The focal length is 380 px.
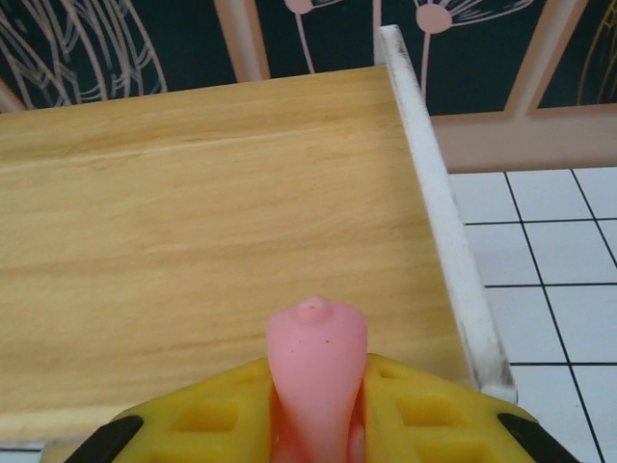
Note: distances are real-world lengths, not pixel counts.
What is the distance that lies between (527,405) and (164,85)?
58.3 centimetres

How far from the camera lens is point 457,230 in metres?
0.137

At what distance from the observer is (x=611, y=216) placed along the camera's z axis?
537 mm

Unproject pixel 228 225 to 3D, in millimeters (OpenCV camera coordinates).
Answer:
(-37, -5, 180)

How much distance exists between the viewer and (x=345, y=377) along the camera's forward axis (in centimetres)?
7.8

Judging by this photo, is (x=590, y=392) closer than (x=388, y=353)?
No

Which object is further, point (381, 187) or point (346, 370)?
point (381, 187)

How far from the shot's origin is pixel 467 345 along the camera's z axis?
11.6 cm

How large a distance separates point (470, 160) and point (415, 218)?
484 millimetres

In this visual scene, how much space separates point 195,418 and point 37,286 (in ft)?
0.476

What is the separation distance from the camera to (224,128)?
0.718ft

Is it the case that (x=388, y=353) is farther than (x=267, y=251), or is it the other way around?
(x=267, y=251)

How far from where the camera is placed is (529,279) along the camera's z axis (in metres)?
0.499

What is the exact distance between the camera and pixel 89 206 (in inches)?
7.73

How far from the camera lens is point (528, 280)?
0.498m

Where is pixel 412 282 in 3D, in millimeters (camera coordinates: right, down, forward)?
(42, 19, 154)

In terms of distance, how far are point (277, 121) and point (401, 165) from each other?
0.076m
